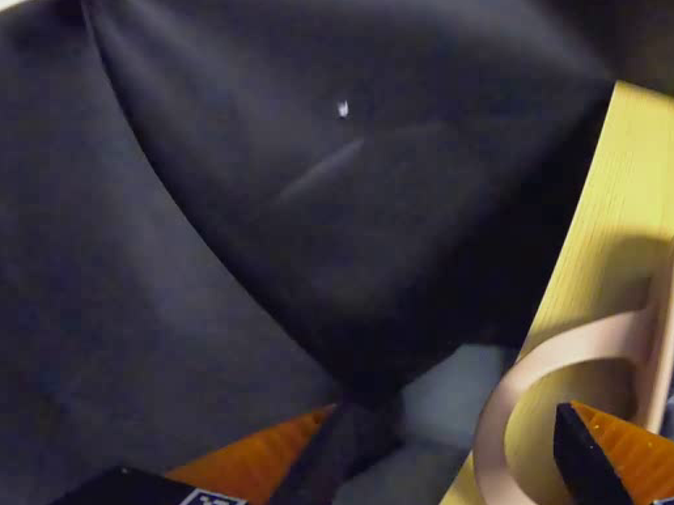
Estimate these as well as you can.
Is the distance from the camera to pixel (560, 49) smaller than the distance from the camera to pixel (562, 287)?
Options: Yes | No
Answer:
No
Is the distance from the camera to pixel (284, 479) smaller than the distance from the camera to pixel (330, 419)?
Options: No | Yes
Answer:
Yes
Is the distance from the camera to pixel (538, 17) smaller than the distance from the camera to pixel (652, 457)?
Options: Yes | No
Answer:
No
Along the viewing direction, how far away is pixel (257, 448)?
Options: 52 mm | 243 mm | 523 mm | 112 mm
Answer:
112 mm
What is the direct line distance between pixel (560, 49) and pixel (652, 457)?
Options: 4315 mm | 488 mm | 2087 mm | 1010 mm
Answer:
488 mm
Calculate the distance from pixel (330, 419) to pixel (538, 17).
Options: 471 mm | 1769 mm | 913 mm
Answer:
471 mm
